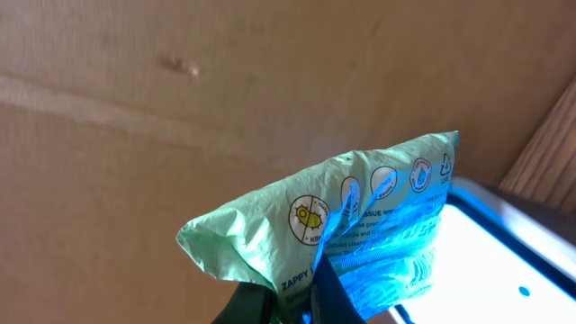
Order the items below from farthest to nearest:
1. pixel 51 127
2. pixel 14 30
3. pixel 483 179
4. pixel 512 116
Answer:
pixel 483 179
pixel 512 116
pixel 51 127
pixel 14 30

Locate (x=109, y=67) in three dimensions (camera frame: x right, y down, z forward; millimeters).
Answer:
(-97, -51, 157)

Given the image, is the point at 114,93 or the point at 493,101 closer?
the point at 114,93

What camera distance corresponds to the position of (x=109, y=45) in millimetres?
152

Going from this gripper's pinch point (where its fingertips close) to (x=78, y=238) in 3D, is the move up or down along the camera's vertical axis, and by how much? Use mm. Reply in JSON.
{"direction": "down", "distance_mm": 20}

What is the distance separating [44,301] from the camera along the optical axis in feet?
0.77

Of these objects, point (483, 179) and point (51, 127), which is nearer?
point (51, 127)

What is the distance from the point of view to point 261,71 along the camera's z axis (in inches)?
6.56

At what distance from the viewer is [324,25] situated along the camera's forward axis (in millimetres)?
159

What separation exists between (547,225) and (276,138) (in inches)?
5.50

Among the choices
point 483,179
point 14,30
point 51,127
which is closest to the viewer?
point 14,30

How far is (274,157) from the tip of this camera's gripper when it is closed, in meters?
0.10

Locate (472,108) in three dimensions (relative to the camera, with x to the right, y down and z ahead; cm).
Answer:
(11.9, -3.5, 18.9)

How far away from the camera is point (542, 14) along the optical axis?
16.7cm

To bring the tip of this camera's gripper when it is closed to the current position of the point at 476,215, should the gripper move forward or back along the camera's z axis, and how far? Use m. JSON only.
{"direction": "forward", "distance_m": 0.037}

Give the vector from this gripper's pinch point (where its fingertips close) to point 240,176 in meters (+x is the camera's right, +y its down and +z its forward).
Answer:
(-0.031, -0.024, 0.101)

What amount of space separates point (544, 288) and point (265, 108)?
152mm

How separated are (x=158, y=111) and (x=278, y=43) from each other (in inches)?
3.11

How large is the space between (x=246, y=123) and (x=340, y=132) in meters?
0.06

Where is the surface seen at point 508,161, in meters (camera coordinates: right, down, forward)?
(0.158, -0.001, 0.209)

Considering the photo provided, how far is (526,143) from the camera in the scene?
0.666 ft

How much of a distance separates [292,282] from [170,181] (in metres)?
0.14

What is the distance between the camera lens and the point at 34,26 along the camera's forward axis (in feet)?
0.48

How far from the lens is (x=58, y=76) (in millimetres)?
156

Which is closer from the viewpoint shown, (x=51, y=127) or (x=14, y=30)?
(x=14, y=30)

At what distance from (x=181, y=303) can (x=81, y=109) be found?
0.17 meters

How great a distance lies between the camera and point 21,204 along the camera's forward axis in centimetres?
19.0
